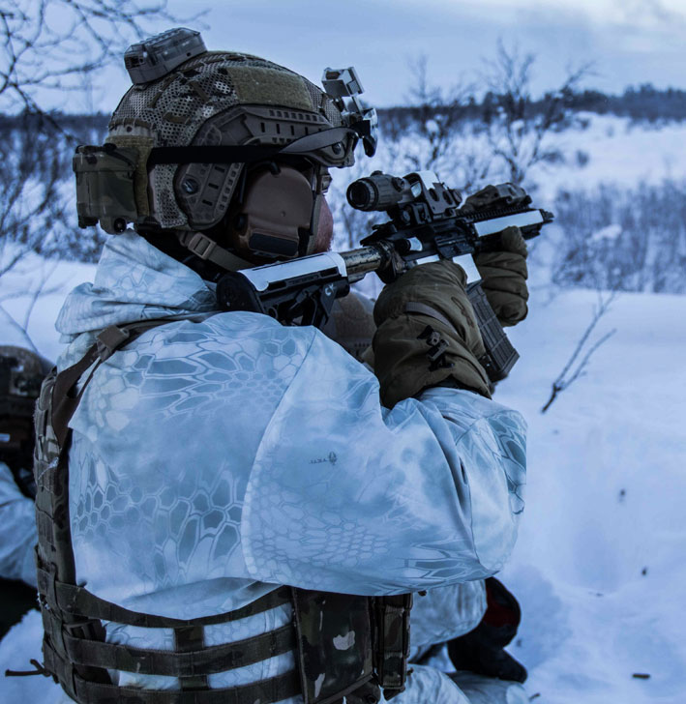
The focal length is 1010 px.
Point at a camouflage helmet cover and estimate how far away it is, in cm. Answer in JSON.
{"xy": [218, 121], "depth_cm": 117.2}
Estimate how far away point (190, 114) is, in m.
1.175
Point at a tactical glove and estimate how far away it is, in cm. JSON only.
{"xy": [427, 335], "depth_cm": 121.1}
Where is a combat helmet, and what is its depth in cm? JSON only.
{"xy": [222, 150], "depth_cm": 116.7}
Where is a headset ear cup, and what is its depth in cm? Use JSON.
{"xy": [275, 215], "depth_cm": 120.9}
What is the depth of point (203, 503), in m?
1.003
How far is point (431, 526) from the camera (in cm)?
102.6
